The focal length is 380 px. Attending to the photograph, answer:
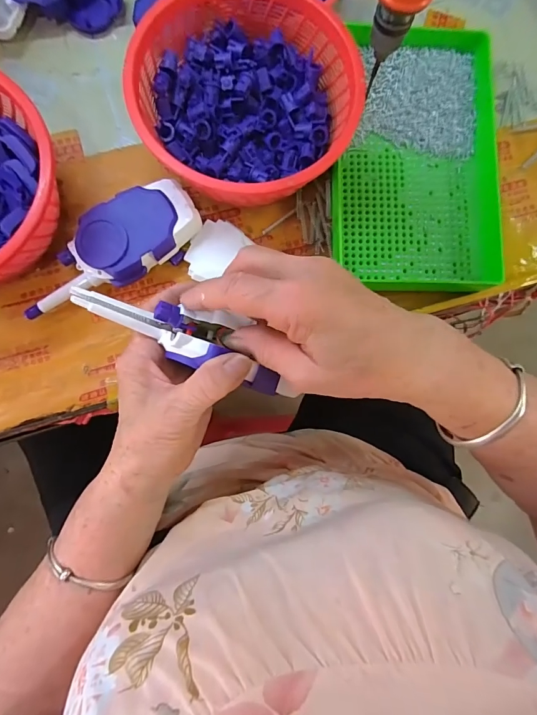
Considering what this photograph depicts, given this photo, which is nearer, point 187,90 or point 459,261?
point 187,90

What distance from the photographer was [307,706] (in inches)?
6.18

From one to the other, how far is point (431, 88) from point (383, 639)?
17.26 inches

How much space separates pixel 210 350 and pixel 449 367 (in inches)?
5.54

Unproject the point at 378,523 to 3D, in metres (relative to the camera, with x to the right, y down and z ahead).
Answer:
(0.063, 0.095, 0.215)

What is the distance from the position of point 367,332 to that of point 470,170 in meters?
0.275

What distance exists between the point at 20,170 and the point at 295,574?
373 mm

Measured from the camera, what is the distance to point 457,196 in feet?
1.191

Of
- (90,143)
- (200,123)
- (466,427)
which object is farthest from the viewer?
(90,143)

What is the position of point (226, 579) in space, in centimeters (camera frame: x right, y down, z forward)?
(-2.3, 12.5, 21.2)

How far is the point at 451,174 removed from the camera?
0.364m

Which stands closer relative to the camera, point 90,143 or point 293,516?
point 293,516

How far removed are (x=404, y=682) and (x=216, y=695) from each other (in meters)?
0.081

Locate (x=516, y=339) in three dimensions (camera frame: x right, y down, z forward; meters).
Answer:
(0.752, -0.056, 1.140)

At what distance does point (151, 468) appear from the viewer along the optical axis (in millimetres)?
238

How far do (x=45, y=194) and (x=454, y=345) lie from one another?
29.5 cm

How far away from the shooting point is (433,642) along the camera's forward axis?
0.543ft

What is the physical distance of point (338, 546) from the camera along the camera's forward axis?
0.212 metres

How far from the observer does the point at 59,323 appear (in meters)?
0.332

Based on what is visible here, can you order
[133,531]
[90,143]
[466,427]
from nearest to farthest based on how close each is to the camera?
[466,427] → [133,531] → [90,143]

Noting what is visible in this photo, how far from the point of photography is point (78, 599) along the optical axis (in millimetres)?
245

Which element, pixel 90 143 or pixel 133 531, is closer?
pixel 133 531

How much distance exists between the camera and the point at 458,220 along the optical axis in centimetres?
36.1
